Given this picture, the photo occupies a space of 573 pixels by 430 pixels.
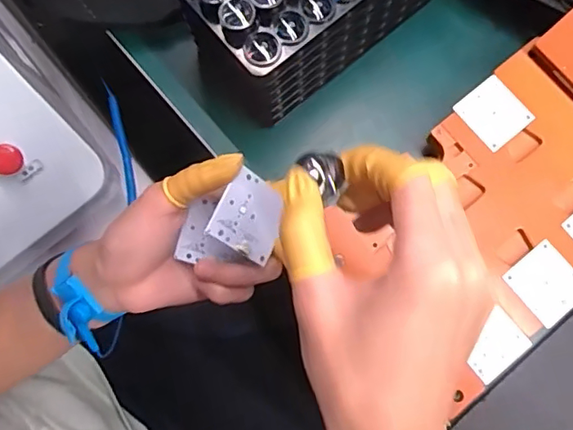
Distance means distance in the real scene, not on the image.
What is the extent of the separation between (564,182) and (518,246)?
0.06 meters

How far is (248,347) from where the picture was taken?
0.64m

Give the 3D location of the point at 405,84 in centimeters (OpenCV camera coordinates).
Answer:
(11.0, -12.0, 47.7)

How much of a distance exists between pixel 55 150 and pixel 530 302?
45.7 centimetres

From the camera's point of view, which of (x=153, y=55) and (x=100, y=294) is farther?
(x=153, y=55)

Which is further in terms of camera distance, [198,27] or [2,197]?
[2,197]

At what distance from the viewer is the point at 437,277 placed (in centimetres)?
20.0

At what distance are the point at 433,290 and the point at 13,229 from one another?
0.48 metres

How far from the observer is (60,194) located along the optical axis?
0.56m

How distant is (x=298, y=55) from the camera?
0.35 m

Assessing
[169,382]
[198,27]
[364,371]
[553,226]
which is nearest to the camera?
[364,371]

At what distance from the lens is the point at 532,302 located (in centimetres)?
37.4

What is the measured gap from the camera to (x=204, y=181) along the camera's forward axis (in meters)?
0.30

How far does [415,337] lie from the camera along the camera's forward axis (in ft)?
0.67

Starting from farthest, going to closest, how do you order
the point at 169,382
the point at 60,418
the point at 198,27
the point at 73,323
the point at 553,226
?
the point at 169,382 > the point at 60,418 > the point at 198,27 > the point at 553,226 > the point at 73,323

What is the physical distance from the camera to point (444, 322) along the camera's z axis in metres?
0.21

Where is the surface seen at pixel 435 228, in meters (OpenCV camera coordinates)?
(0.058, 0.005, 0.204)

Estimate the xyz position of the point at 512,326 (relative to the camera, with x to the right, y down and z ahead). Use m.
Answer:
(0.161, 0.079, 0.370)

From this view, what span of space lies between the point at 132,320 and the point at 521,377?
43.5 cm

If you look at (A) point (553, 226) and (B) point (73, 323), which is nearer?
(B) point (73, 323)

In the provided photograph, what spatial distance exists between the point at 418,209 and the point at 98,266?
0.22 meters

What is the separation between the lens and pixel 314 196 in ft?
0.75

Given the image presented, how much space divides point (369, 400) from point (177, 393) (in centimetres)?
44.7
